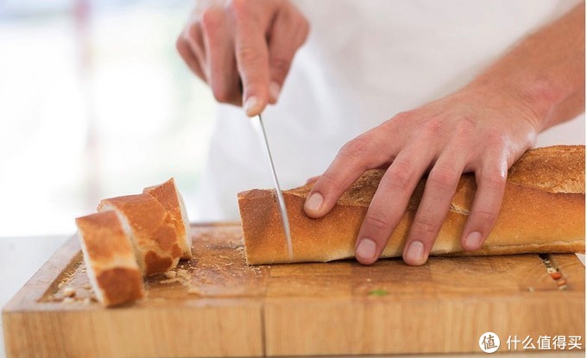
### How far off is the bread knife from whoever took this picture?
1.007m

### Estimate the camera's range to the baguette seen at column 513, row 231.
1.014m

### Guess how far point column 65, row 266 is from the lens.
1.022m

### Estimate how far from the lens point column 564, row 112 is.
1.181m

### Work out whether point column 162, row 271 or point column 299, row 25 is the more distant one.
point column 299, row 25

### Quick check: how far is the baguette seen at column 513, row 231 from the bread knife seen at column 275, row 181?
0.224m

### Q: distance between point column 564, row 112 and point column 162, row 271?
0.477m

